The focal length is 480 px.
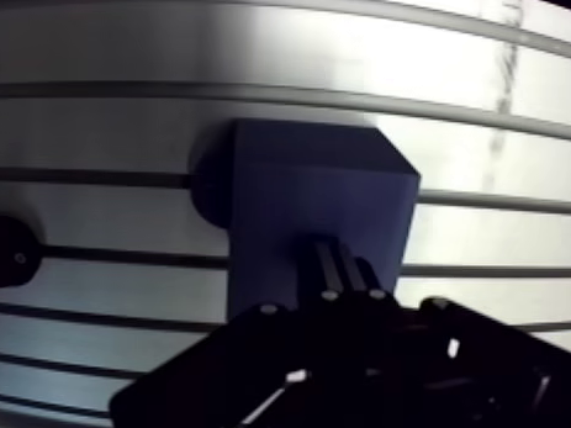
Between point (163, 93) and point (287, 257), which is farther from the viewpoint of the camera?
point (163, 93)

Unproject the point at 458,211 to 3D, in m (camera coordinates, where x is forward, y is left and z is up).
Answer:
(0.271, -0.104, 0.002)

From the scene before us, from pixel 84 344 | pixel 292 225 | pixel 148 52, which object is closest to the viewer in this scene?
pixel 292 225

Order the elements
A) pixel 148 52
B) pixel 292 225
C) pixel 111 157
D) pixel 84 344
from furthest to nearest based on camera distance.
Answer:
pixel 84 344
pixel 111 157
pixel 148 52
pixel 292 225

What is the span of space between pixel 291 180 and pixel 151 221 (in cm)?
11.3

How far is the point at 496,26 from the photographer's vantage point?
0.749ft

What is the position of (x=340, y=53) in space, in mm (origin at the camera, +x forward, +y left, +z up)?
(227, -29, 80)

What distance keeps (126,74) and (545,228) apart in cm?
27.2

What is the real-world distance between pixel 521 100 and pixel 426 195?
8.1 cm

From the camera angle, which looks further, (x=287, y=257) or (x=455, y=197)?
(x=455, y=197)

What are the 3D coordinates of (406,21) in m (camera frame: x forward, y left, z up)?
(0.222, -0.063, 0.098)

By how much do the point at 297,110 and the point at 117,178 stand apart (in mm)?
106

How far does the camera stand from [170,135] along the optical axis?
9.39 inches

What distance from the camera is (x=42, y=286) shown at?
0.899ft

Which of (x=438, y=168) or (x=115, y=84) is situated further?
(x=438, y=168)

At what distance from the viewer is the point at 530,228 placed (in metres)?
0.28

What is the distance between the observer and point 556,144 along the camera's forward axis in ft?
0.84

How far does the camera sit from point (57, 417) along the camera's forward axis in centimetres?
33.1

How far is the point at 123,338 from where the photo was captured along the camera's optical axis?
296mm

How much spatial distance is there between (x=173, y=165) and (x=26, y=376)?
21.4 centimetres

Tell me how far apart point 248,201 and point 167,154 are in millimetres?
83

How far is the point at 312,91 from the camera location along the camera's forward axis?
0.24m

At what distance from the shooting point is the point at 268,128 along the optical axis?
0.22 meters
